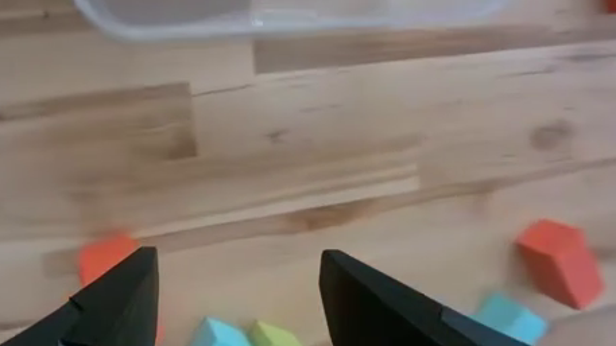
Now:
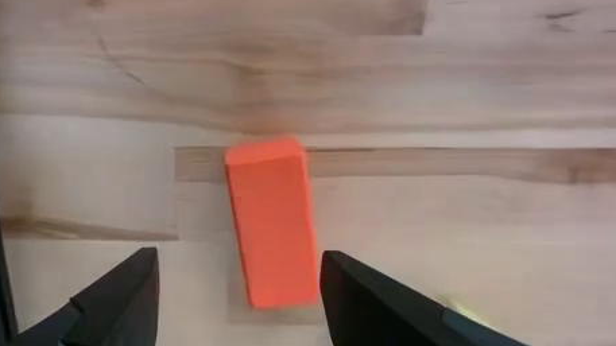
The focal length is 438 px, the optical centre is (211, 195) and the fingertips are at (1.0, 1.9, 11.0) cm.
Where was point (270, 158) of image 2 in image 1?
[110, 249]
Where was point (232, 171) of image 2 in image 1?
[84, 263]
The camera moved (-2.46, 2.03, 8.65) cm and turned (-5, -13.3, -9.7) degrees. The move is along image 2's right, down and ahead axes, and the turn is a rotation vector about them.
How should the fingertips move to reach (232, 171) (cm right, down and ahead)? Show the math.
Same point in image 1: (84, 263)
Lens distortion: small
With the camera's turn undone = (84, 263) rotated by (5, 13.3, 9.7) degrees = (183, 209)
Shift in x = 183 - 232 = -49 px
Pixels from centre = 183 - 211 = -28 px
Depth = (focal length · move right - pixels from centre · move ahead) / shift = (438 · (-2.46) - (-28) · 8.65) / (-49) = (-1077.48 - (-242.2)) / (-49) = -835.28 / (-49) = 17.0 cm
Right of the camera = (x - centre x) · depth / focal length = (232 - 211) · 17.0 / 438 = 0.8 cm
Down from the camera = (y - centre y) · depth / focal length = (171 - 195) · 17.0 / 438 = -0.9 cm
From the fingertips = (right, down, depth) - fingertips = (0.8, -0.9, 17.0) - (1.0, 1.9, 11.0) = (-0.2, -2.8, 6.0) cm
Between the fingers? no
